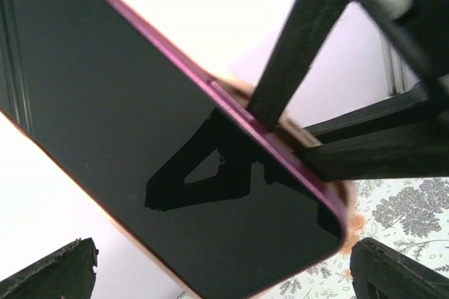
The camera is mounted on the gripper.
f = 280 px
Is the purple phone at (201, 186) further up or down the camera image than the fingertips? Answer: Up.
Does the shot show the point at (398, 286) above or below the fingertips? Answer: Below.
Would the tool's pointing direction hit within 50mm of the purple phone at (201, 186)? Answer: Yes.
